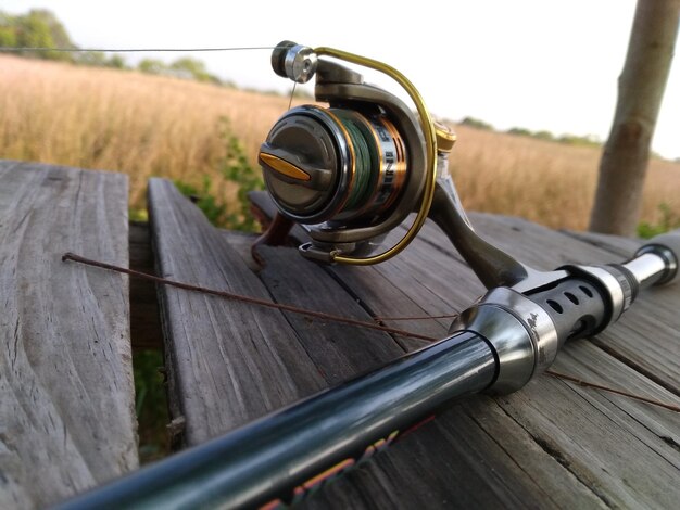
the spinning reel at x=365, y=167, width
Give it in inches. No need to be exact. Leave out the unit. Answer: 3
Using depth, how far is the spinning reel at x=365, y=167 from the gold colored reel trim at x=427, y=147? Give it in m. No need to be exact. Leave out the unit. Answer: 0.03
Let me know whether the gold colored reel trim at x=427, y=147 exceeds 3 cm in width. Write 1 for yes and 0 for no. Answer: 1
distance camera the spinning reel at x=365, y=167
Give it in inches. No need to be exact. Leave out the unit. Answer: 11
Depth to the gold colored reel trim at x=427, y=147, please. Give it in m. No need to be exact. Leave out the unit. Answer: 0.30
